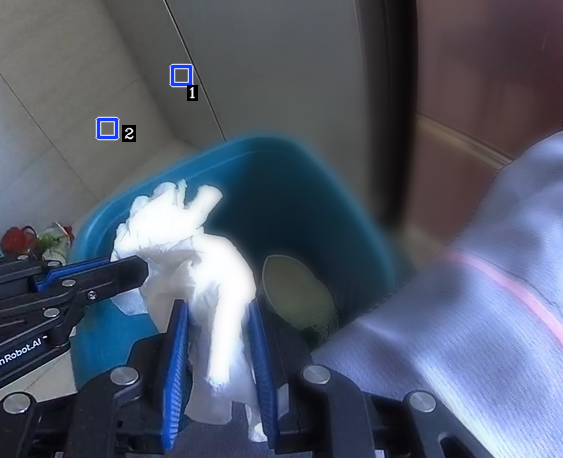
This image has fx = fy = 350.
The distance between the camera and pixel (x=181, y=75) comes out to 0.94 m.
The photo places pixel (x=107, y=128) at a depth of 1.18 m.
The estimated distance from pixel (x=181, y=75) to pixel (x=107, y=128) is 0.45 m.
